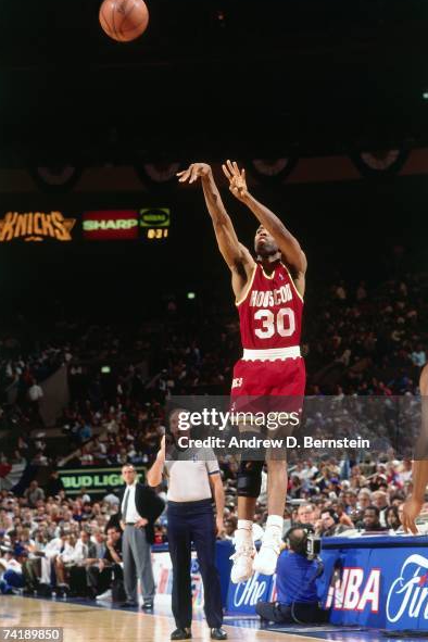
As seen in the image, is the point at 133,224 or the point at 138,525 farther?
the point at 133,224

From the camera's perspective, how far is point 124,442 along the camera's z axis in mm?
22606

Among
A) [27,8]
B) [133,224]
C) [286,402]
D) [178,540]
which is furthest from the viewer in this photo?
[133,224]

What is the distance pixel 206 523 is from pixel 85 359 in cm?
1806

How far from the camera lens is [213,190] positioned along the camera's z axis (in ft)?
23.7

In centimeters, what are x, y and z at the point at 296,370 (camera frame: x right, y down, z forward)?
(55, 33, 749)

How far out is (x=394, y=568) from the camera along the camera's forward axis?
1042 cm

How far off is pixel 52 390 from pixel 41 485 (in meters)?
4.60

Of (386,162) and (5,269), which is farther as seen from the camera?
(5,269)

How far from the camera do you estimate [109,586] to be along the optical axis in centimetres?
1537

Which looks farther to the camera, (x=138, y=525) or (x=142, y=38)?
(x=142, y=38)

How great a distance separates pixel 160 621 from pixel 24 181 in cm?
1795

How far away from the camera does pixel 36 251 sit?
29.4m

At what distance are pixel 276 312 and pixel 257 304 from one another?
0.44 ft

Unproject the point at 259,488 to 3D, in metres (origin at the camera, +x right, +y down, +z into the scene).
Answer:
(0.29, 1.09, 7.32)

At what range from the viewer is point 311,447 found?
25.1 feet

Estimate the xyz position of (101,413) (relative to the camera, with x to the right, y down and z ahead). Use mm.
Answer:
(-2535, 2082, 25356)

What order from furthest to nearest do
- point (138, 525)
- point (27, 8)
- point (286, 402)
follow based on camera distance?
1. point (27, 8)
2. point (138, 525)
3. point (286, 402)

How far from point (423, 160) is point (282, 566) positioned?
55.9ft

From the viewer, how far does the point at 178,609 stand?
10.1 m

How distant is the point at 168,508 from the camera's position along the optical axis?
404 inches

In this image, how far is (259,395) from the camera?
7.41 metres

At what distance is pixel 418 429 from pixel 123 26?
13.0 feet
